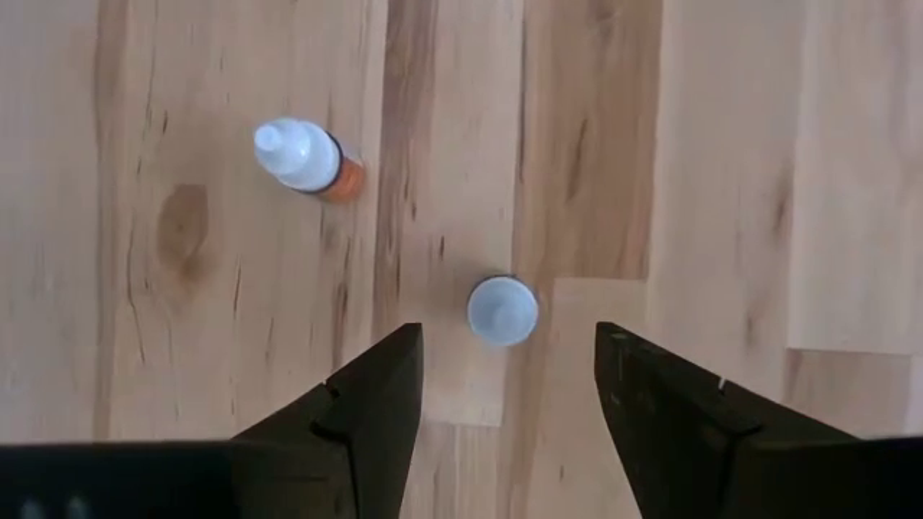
From the camera's view, the small white-capped bottle at column 502, row 312 is not on which side of the orange-labelled small bottle at column 309, row 159: left or right?
left
If I put my fingers on the right side of the small white-capped bottle at column 502, row 312, from the camera's view, are they between the small white-capped bottle at column 502, row 312 and the orange-labelled small bottle at column 309, row 159?
no
Tearing strips off a print of this image starting at its bottom, which of the small white-capped bottle at column 502, row 312 or the orange-labelled small bottle at column 309, row 159 is torn away first?
the small white-capped bottle
